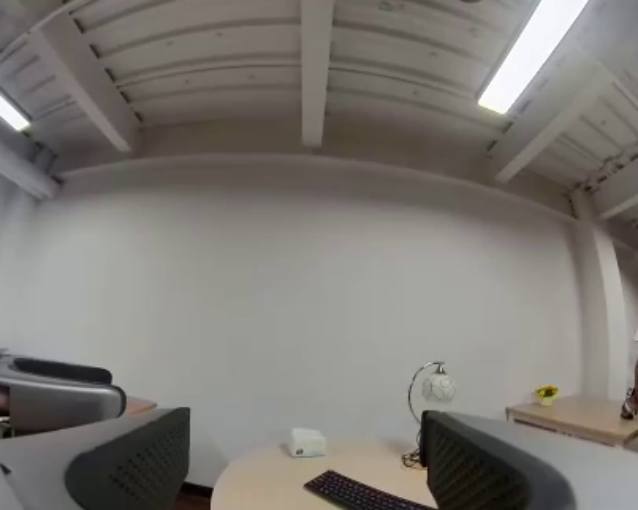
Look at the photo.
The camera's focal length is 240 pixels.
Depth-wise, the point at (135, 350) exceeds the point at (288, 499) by 0.87 m.
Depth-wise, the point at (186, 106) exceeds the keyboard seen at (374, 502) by 1.31 m.
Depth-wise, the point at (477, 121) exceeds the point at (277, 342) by 0.32 m.
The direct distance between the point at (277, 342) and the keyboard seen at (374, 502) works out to 1.09 m.
